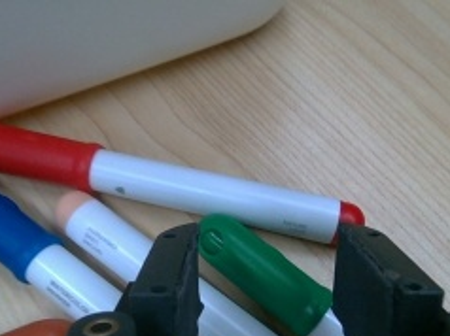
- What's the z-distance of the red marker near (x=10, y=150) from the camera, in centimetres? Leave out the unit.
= 13.4
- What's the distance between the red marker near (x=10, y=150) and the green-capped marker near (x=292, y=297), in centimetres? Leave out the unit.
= 10.2
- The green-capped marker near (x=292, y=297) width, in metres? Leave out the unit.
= 0.016
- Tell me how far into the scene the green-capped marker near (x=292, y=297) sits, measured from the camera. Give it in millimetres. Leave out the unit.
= 121
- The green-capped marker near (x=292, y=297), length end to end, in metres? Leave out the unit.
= 0.046
